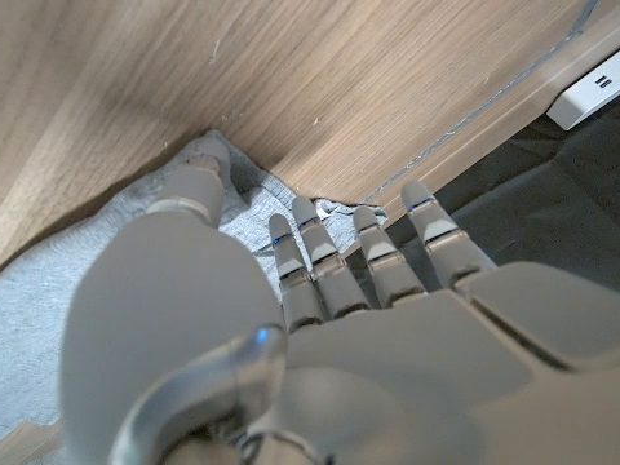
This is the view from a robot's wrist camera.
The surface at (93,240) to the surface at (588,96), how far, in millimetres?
Roughly 682 millimetres.

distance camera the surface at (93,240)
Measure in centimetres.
Roughly 15.0 centimetres from the viewpoint.

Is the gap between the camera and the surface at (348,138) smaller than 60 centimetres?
yes

